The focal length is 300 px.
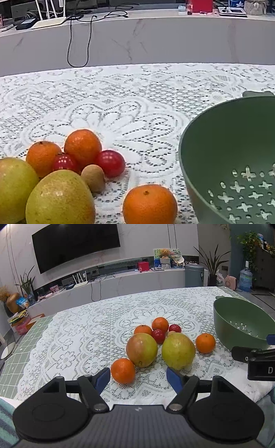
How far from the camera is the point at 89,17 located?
1.73 meters

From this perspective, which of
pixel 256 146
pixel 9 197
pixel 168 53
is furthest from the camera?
pixel 168 53

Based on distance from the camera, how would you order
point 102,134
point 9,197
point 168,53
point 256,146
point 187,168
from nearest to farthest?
point 187,168, point 9,197, point 256,146, point 102,134, point 168,53

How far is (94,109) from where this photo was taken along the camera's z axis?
48.1 cm

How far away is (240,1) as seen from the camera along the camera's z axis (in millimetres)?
1689

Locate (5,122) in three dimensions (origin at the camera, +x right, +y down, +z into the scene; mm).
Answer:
(-222, 10, 487)

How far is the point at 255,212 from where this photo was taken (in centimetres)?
26.6

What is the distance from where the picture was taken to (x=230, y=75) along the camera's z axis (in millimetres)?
561

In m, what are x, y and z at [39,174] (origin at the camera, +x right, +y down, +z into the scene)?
(-0.112, 0.067, 0.333)

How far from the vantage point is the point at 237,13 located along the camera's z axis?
1604 millimetres

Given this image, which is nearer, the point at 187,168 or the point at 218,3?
the point at 187,168

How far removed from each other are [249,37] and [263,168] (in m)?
1.42

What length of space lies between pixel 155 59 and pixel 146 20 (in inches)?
9.04

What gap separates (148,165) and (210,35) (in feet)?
4.54

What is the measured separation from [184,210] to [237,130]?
0.313 feet

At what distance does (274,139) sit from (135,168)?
0.517 ft

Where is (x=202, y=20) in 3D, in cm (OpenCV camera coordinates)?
(33.1, -49.6, 156.7)

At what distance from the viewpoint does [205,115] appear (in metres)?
0.28

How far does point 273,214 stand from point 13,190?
0.25 m

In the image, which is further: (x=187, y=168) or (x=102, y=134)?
(x=102, y=134)

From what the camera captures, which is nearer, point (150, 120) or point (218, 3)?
point (150, 120)

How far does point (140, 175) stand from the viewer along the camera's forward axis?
0.34 meters

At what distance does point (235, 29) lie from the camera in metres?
1.56
